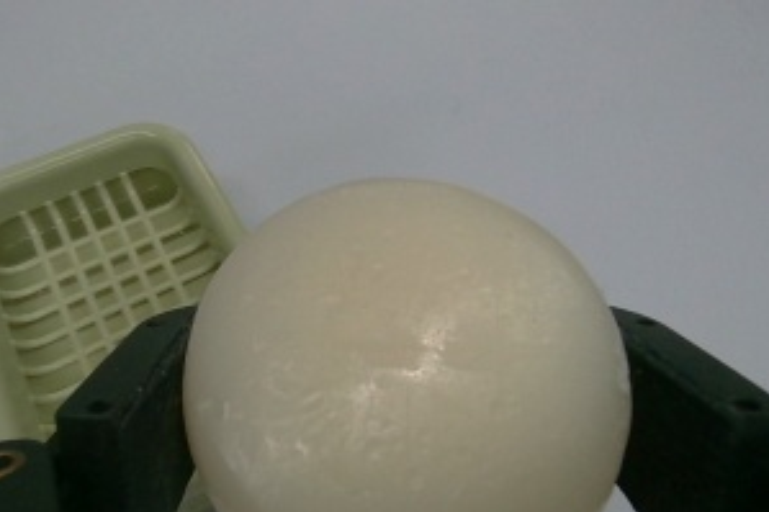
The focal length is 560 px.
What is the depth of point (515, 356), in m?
0.066
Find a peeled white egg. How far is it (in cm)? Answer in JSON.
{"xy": [407, 384], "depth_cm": 6.4}
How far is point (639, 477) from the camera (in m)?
0.082
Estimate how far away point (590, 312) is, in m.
0.072
